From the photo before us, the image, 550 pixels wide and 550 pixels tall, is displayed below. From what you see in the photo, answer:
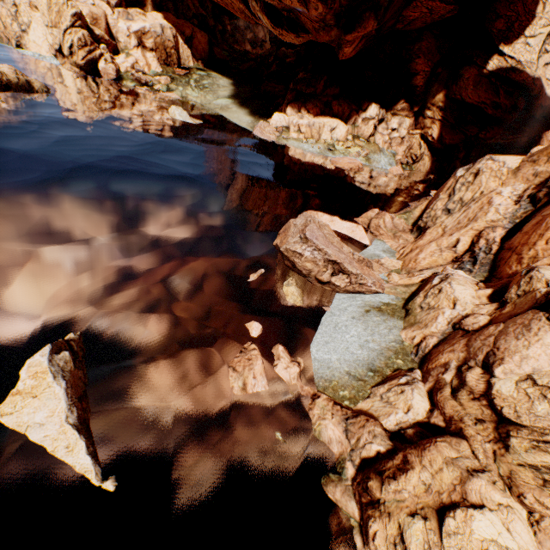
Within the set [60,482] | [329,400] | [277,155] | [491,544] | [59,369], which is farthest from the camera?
[277,155]

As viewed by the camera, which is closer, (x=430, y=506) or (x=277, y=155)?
(x=430, y=506)

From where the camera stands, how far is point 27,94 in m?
24.8

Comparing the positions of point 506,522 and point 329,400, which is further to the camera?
point 329,400

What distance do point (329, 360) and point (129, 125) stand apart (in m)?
27.0

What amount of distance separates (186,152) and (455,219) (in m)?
20.4

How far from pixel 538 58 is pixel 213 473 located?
56523 mm

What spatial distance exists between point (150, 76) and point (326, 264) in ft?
158

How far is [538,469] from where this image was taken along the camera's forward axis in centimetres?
520

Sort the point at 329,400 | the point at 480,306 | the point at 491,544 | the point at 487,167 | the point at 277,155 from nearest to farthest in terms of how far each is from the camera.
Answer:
the point at 491,544 → the point at 329,400 → the point at 480,306 → the point at 487,167 → the point at 277,155

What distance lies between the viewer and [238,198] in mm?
18344

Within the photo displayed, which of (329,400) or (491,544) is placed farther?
(329,400)

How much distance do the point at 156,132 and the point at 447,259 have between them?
2571 cm

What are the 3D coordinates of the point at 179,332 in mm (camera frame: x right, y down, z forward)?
(-3139, 1872, 9008)

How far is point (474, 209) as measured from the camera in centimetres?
1413

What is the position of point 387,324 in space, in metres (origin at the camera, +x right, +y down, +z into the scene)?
(4.44, 1.96, 10.88)

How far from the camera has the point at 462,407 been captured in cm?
671

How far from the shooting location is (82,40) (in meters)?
35.2

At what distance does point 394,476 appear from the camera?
18.6 ft

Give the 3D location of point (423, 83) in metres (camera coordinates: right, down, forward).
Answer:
(20.62, -26.60, 38.25)

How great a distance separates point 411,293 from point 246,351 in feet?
26.1

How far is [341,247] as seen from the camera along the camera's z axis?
44.8 feet

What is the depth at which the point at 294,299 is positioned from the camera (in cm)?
1156
